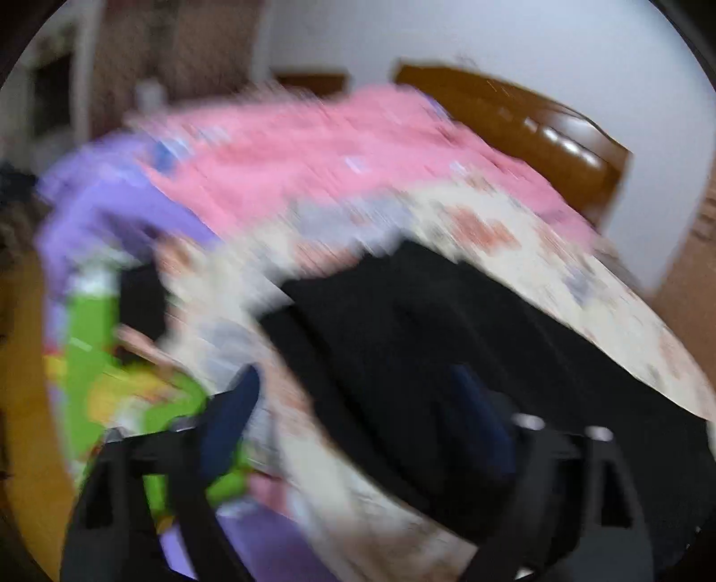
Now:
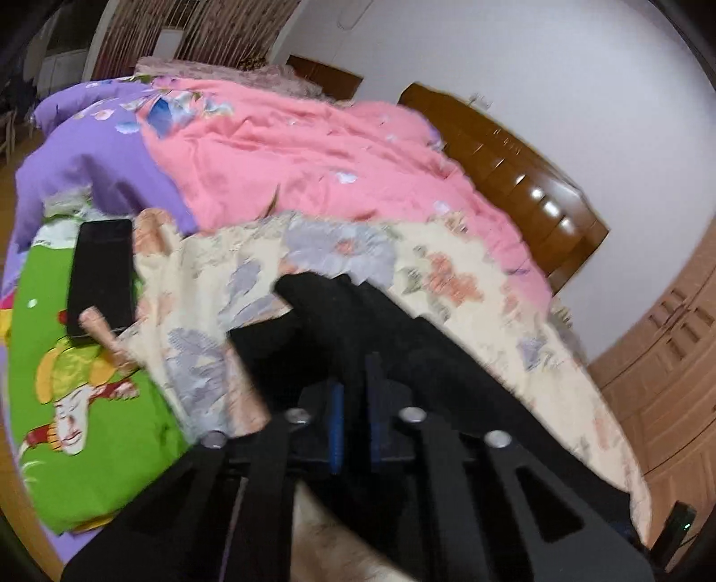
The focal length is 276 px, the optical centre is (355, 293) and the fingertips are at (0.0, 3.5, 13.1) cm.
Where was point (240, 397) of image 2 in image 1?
[272, 372]
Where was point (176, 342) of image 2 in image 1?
[211, 340]
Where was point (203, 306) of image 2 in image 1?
[233, 304]
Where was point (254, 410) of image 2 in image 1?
[288, 382]
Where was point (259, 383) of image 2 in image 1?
[288, 357]
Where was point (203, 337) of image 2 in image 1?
[237, 330]
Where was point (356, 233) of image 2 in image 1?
[372, 207]
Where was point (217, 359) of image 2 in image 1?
[249, 344]
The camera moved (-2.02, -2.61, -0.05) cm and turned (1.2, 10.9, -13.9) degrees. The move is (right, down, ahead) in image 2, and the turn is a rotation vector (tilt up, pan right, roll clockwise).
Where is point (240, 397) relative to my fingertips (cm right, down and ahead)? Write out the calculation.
Match in image 1: (272, 372)
Lens distortion: too large to triangulate
Estimated depth: about 14.8 cm
Right of the camera: about -7.0 cm
Down from the camera: about 6.3 cm
Offset = (right, down, depth) - fingertips = (-7.0, 6.3, 14.8) - (0.0, 3.5, 13.1) = (-7.0, 2.8, 1.7) cm
Between the fingers? no
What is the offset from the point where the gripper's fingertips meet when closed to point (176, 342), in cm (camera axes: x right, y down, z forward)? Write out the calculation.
Match in image 1: (211, 340)
Lens distortion: too large to triangulate
Estimated depth: about 16.3 cm
Right of the camera: about -12.7 cm
Down from the camera: about 3.5 cm
Offset = (right, down, depth) - fingertips = (-12.7, 3.5, 16.3) - (0.0, 3.5, 13.1) = (-12.7, 0.0, 3.2) cm
Between the fingers? no
